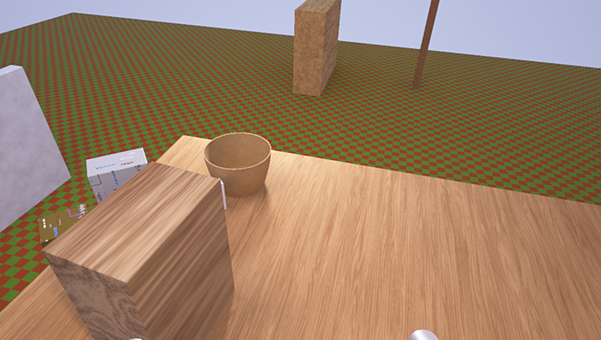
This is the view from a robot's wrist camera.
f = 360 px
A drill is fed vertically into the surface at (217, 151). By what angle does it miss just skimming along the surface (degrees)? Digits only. 10
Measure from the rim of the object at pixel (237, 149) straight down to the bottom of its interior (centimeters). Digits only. 7.8
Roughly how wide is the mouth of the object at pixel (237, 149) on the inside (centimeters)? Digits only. 13.2
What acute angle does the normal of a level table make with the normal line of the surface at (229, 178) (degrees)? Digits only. 81
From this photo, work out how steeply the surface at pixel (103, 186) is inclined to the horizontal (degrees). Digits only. 90
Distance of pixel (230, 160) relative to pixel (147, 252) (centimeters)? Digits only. 47.3
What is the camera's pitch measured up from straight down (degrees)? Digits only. 54
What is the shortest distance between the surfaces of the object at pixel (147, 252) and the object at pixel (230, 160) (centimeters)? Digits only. 17.5
